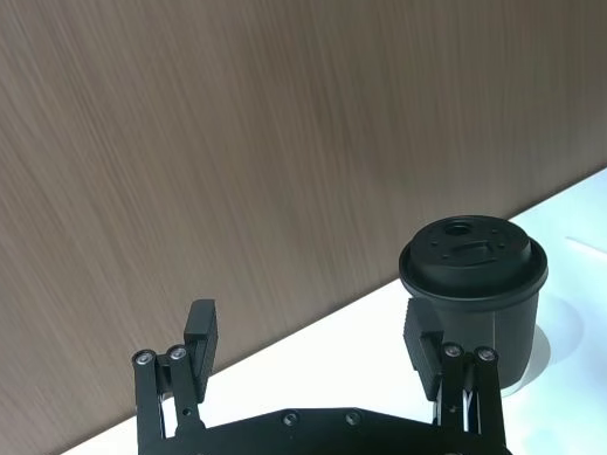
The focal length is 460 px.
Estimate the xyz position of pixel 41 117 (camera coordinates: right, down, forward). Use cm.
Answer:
(-17.1, -7.2, 29.3)

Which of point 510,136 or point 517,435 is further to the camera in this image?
point 510,136

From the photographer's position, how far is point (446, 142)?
44.7cm

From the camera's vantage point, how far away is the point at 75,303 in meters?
0.340

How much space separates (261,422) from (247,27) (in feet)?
0.951

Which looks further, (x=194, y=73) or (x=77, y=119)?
(x=194, y=73)

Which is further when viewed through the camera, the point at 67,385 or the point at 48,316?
the point at 67,385

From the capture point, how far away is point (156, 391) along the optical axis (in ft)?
0.476

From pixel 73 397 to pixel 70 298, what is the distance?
0.280 feet

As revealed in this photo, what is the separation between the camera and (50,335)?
0.339 meters

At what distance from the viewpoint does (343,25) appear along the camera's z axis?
0.364m

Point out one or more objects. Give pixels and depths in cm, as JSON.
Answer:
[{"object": "cup", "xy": [471, 288], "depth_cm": 27.1}]

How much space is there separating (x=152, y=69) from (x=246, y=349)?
24.9 centimetres

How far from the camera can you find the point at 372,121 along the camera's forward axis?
15.87 inches

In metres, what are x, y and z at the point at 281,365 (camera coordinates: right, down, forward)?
(-0.019, 0.120, 0.403)

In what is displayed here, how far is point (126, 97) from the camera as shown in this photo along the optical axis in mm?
312

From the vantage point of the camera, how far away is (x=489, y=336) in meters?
0.281

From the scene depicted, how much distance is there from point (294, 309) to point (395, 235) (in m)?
0.123
